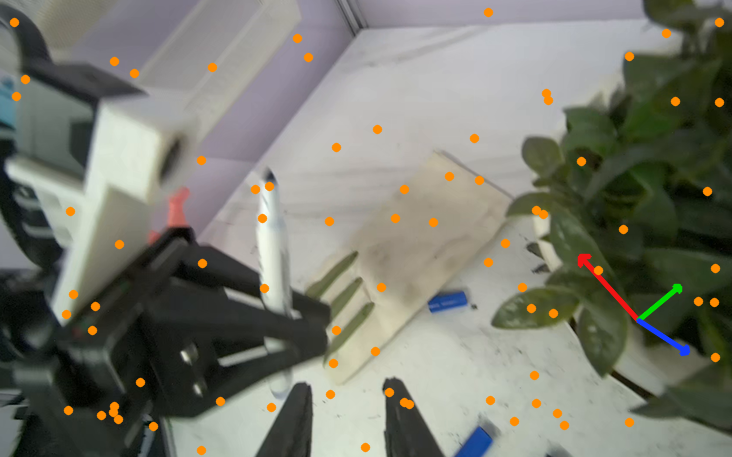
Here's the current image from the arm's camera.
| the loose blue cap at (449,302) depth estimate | 10.9 inches |
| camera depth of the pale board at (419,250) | 12.2 inches |
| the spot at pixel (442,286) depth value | 11.2 inches |
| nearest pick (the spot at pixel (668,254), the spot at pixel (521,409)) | the spot at pixel (668,254) |
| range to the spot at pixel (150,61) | 17.3 inches |
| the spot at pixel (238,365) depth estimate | 5.6 inches |
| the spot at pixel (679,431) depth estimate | 7.6 inches |
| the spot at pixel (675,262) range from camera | 3.5 inches |
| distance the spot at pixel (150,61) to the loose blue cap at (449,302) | 21.7 inches |
